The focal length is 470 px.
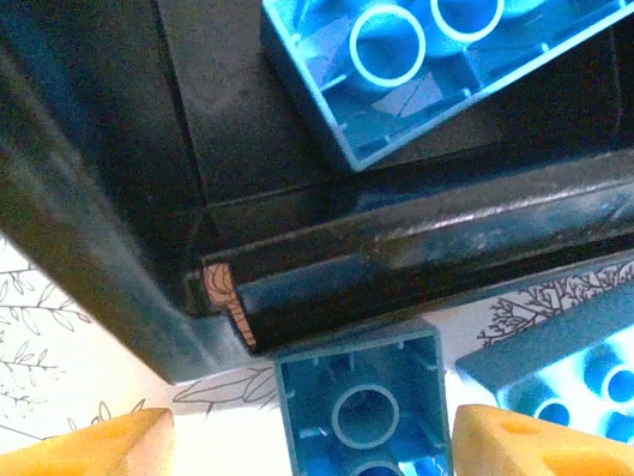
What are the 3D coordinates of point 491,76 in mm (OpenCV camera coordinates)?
(32, -29, 86)

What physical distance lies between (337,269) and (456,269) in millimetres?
19

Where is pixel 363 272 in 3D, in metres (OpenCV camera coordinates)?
(0.006, 0.005, 0.063)

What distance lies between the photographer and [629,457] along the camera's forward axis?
0.221ft

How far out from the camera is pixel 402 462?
0.091m

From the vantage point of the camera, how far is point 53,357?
100 millimetres

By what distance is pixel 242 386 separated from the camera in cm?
10.6

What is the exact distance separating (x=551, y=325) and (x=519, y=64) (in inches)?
2.45

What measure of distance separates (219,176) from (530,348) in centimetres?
8.0

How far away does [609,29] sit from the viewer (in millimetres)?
109

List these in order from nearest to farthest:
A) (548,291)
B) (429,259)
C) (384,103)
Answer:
(429,259)
(384,103)
(548,291)

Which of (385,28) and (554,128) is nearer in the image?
(385,28)

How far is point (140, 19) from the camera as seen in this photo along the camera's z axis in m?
0.095

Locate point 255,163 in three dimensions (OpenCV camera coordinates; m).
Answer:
(-0.013, -0.016, 0.102)

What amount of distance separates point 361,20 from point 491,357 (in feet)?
0.256

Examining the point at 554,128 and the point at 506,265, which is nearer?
the point at 506,265

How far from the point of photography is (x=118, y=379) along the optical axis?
102 mm

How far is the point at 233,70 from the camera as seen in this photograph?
0.099 meters

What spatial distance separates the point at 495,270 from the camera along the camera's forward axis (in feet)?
0.231

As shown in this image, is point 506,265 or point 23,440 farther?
point 23,440

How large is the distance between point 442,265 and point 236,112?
0.057 metres

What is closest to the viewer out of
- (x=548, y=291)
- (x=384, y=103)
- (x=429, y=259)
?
(x=429, y=259)
